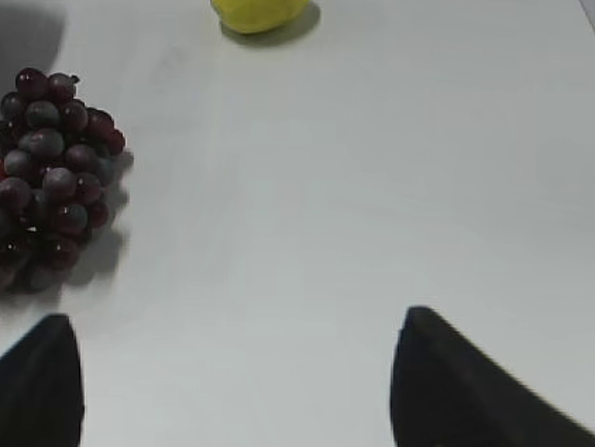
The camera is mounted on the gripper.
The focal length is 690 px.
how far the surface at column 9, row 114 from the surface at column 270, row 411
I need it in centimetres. 23.8 centimetres
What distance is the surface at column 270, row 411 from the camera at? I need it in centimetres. 35.5 centimetres
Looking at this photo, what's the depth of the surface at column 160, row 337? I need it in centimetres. 37.9 centimetres
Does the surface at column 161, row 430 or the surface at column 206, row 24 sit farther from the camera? the surface at column 206, row 24
